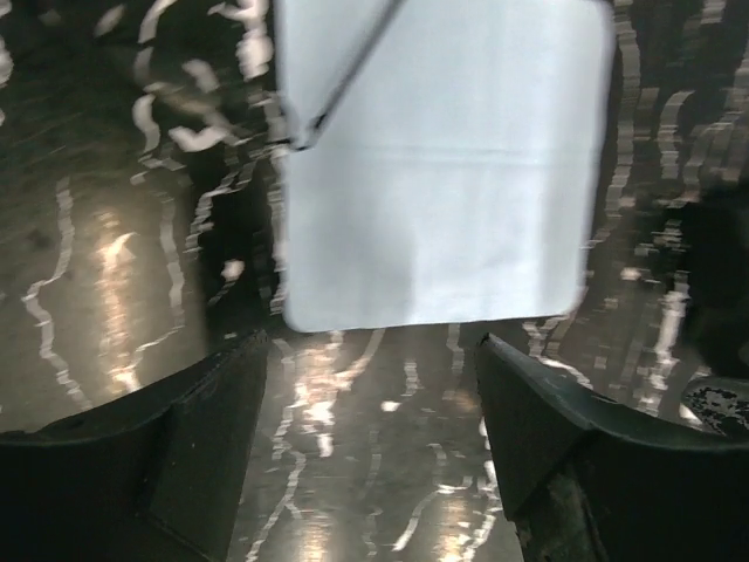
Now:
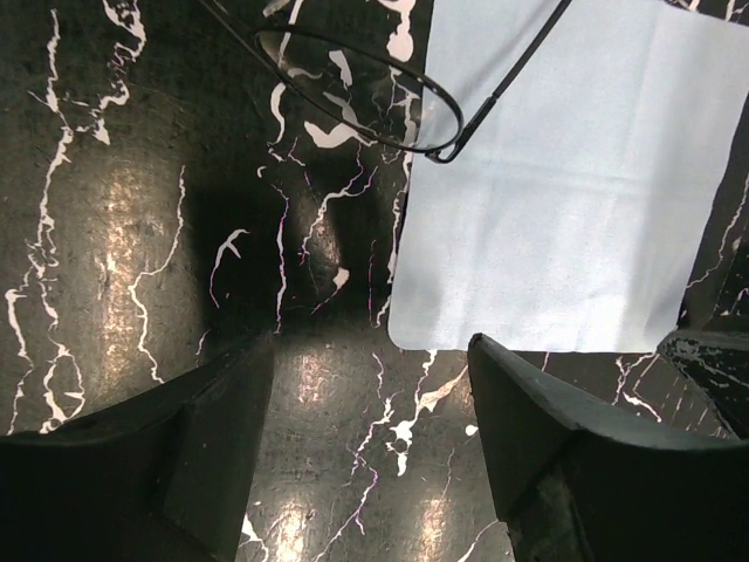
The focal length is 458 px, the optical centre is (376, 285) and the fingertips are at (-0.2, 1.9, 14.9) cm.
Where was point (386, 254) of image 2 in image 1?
[270, 244]
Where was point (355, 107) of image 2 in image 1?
[219, 110]
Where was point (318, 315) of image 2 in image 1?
[217, 307]
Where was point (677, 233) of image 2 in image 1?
[560, 196]
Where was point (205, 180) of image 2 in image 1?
[88, 191]
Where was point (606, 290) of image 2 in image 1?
[502, 257]
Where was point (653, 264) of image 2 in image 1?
[543, 228]
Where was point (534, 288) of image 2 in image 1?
[429, 262]
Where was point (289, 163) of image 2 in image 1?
[162, 168]
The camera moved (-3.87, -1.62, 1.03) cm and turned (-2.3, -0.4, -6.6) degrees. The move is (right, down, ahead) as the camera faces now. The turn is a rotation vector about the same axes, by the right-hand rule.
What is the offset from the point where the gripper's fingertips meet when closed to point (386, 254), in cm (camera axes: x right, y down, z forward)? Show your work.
In image 1: (270, 244)
Lens distortion: small
Corrected for the turn = (270, 244) rotated by (2.3, 0.4, 6.6) degrees = (279, 214)
Disparity in x = 279 - 386 = -107 px
Pixels from centre = 279 - 376 = -97 px
Depth = (focal length * move right - pixels from centre * move ahead) / disparity = (458 * (-3.87) - (-97) * 1.03) / (-107) = (-1772.46 - (-99.91)) / (-107) = -1672.55 / (-107) = 15.6 cm
Right of the camera = (x - centre x) * depth / focal length = (386 - 376) * 15.6 / 458 = 0.3 cm
Down from the camera = (y - centre y) * depth / focal length = (254 - 285) * 15.6 / 458 = -1.1 cm
Offset = (right, down, depth) - fingertips = (0.3, -1.1, 15.6) - (-0.2, 1.9, 14.9) = (0.5, -3.0, 0.7) cm
Between the fingers? no
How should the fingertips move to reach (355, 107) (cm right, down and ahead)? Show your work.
In image 1: (219, 110)
Lens distortion: small
Corrected for the turn = (219, 110) rotated by (2.3, 0.4, 6.6) degrees = (242, 72)
Disparity in x = 242 - 355 = -113 px
Pixels from centre = 242 - 376 = -134 px
Depth = (focal length * move right - pixels from centre * move ahead) / disparity = (458 * (-3.87) - (-134) * 1.03) / (-113) = (-1772.46 - (-138.02)) / (-113) = -1634.44 / (-113) = 14.5 cm
Right of the camera = (x - centre x) * depth / focal length = (355 - 376) * 14.5 / 458 = -0.7 cm
Down from the camera = (y - centre y) * depth / focal length = (107 - 285) * 14.5 / 458 = -5.6 cm
Offset = (right, down, depth) - fingertips = (-0.7, -5.6, 14.5) - (-0.2, 1.9, 14.9) = (-0.5, -7.5, -0.4) cm
Between the fingers? no
